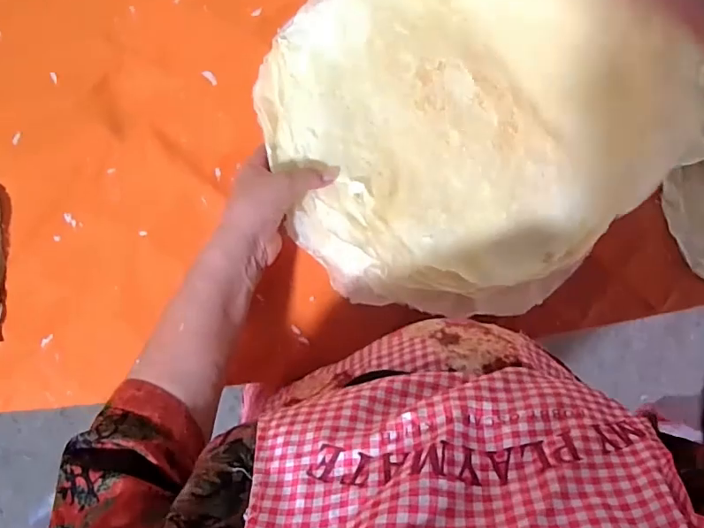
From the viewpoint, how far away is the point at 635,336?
1495 millimetres

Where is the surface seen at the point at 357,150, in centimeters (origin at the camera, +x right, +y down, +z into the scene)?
(0.5, -11.2, 53.1)

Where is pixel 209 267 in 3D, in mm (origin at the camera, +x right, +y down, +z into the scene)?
(-112, 2, 419)

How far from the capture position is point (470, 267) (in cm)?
54.1

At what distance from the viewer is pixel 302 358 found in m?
0.543

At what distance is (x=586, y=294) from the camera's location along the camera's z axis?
611 mm

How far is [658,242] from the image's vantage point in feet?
2.074

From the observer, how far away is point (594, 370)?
1434 mm

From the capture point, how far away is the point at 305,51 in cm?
52.9

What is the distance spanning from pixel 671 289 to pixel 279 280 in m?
0.512

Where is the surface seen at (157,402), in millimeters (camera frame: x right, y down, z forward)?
(-138, 96, 356)

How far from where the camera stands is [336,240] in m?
0.533

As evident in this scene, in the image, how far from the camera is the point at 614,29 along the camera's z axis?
38.1 centimetres
